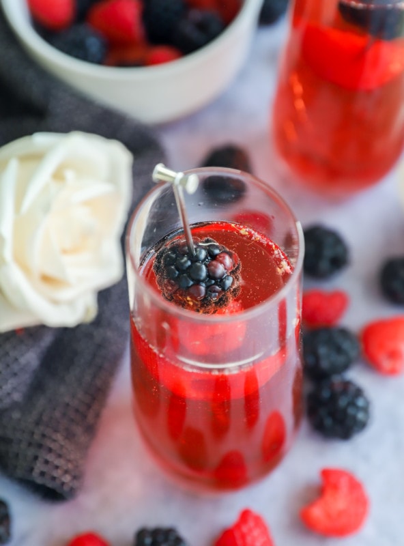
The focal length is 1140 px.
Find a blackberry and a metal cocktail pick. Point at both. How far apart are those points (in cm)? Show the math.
Blackberry: at (198, 274), depth ~ 39.5 cm
Metal cocktail pick: at (179, 195), depth ~ 39.1 cm
Offset across the image ~ 2.8 cm
Depth offset = 39.5 - 39.1 = 0.4 cm
Total distance = sqrt(offset across the image**2 + depth offset**2) = sqrt(2.8**2 + 0.4**2) = 2.8 cm
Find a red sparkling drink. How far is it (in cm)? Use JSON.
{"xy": [220, 360], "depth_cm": 38.9}
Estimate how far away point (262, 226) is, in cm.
42.1
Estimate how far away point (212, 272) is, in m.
0.397
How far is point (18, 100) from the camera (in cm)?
53.0
